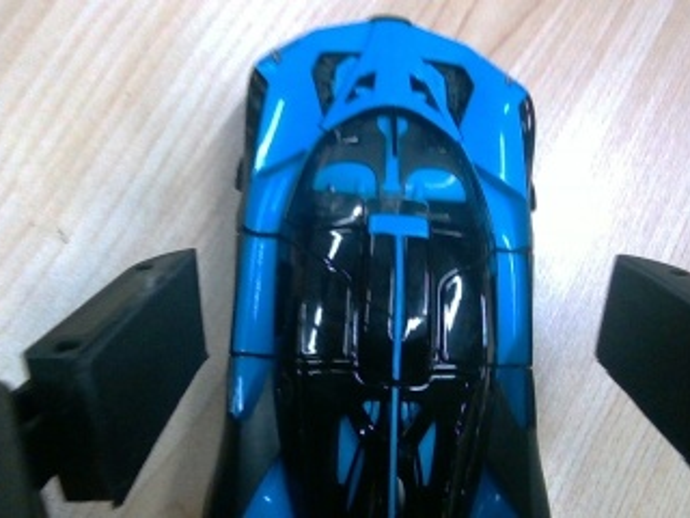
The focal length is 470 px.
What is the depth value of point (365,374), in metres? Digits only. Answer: 0.088
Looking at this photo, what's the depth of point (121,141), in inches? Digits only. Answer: 5.0
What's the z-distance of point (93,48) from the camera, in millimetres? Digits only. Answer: 132
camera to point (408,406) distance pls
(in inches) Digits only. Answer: 3.4
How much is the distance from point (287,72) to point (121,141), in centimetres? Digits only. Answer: 5.1
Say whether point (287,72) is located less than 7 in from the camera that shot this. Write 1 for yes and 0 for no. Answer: 1
